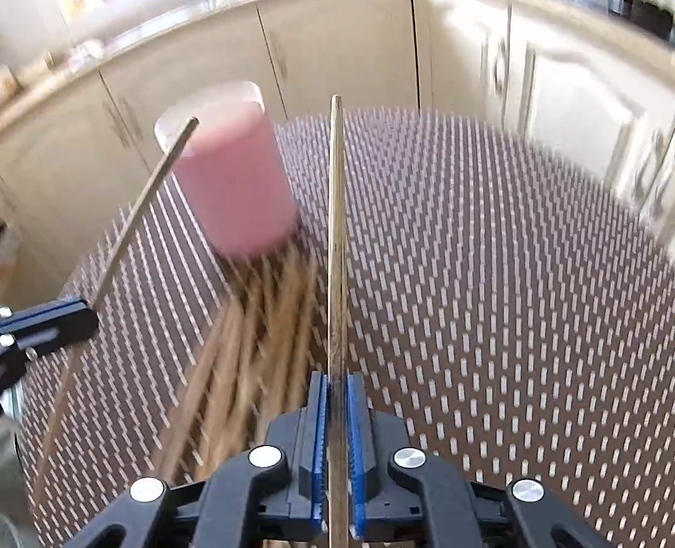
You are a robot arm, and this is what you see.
Prompt: Can you see whether pixel (x=489, y=461) or pixel (x=614, y=317) is farther from the camera?
Response: pixel (x=614, y=317)

Prompt: Can you see whether pixel (x=523, y=88) or pixel (x=452, y=364) is farther from the camera?
Response: pixel (x=523, y=88)

Prompt: Can you see whether pixel (x=109, y=181) or pixel (x=279, y=252) is farther from the camera?
Response: pixel (x=109, y=181)

Prompt: Let me know the depth of pixel (x=95, y=224). (Unit: cm)
Response: about 101cm

